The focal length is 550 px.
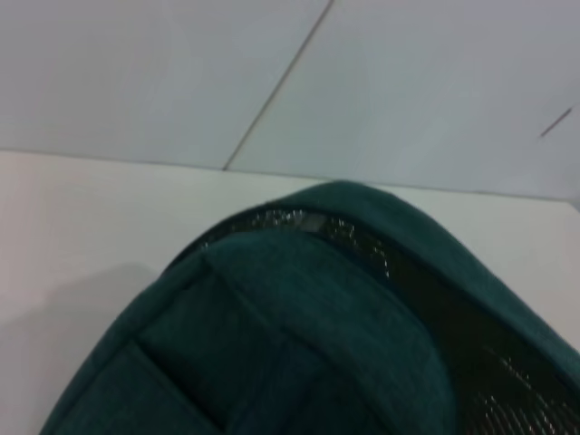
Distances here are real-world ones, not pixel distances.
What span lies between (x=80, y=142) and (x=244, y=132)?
0.127 meters

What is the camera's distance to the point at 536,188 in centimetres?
76.0

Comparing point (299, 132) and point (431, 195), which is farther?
point (431, 195)

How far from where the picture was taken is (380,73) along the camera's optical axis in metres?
0.448

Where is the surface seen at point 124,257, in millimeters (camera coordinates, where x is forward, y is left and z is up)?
(383, 110, -26)

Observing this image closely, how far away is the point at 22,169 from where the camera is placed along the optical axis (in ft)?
1.270

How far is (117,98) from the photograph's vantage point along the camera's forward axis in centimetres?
37.9

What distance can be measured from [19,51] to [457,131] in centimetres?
40.5

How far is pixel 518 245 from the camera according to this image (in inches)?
28.47

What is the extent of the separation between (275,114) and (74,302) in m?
0.211

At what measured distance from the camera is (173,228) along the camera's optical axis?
1.390 feet

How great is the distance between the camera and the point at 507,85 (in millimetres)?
522

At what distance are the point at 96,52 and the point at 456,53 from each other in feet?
0.926

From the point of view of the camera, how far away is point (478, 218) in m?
0.711

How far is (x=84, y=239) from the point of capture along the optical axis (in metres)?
0.376

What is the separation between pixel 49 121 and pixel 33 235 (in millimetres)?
79

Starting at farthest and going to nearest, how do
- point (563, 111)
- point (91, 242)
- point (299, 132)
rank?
point (563, 111), point (299, 132), point (91, 242)

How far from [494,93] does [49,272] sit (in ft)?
1.366

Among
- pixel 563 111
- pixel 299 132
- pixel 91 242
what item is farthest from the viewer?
pixel 563 111

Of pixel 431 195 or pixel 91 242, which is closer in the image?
pixel 91 242

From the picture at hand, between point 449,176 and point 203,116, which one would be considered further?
point 449,176

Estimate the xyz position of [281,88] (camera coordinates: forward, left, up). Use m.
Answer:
(0.425, 0.002, 0.101)

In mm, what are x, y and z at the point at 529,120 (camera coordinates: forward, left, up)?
(590, -260, 106)
